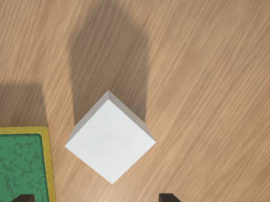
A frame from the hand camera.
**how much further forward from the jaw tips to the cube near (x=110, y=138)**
Roughly 0.064 m ahead of the tips.

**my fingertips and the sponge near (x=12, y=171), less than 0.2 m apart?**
yes

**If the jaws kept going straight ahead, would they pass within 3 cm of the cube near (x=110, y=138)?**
yes

